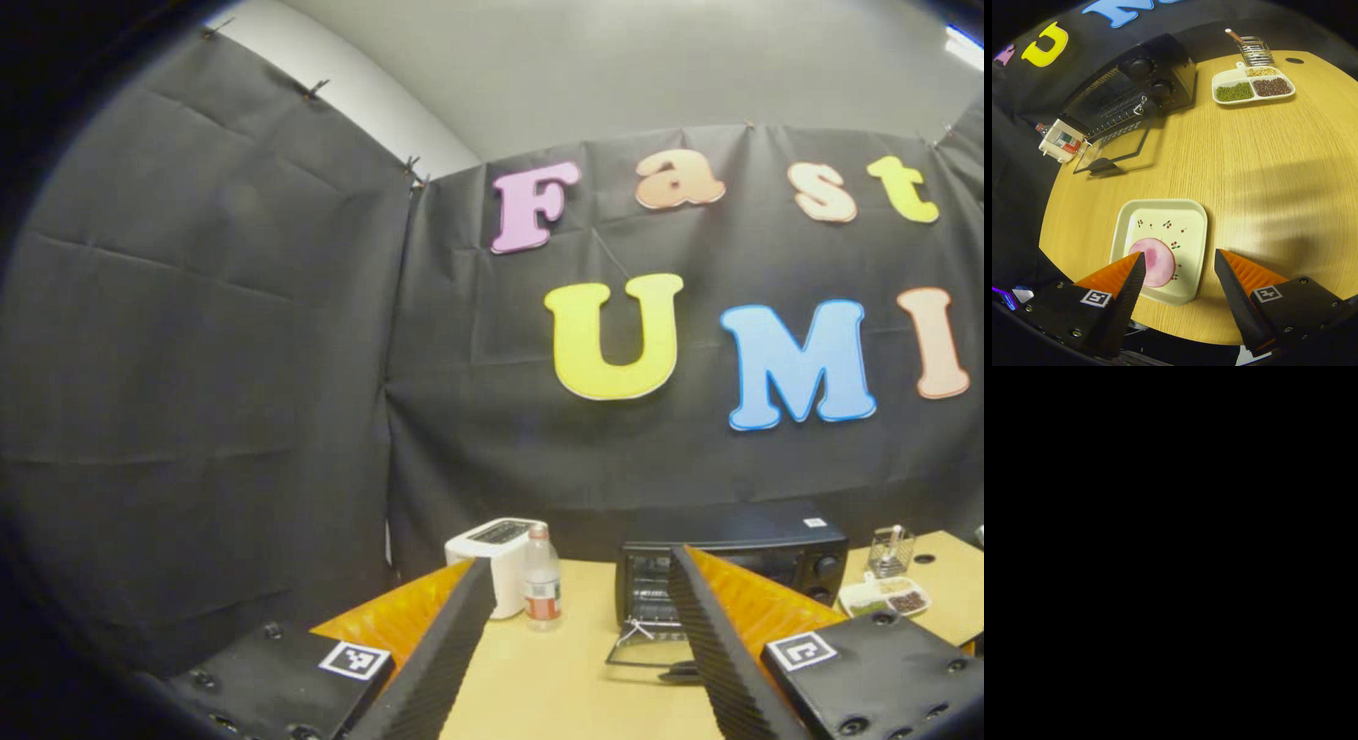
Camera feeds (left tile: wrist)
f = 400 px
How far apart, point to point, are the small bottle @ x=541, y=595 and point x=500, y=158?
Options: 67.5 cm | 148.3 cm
148.3 cm
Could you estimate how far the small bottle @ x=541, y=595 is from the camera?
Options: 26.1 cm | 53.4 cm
53.4 cm
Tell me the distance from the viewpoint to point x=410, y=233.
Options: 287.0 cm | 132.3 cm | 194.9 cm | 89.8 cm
132.3 cm
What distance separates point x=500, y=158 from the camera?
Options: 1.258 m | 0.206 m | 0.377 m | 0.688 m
1.258 m
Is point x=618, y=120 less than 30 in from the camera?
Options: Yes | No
No
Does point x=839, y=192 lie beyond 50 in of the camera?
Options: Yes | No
No
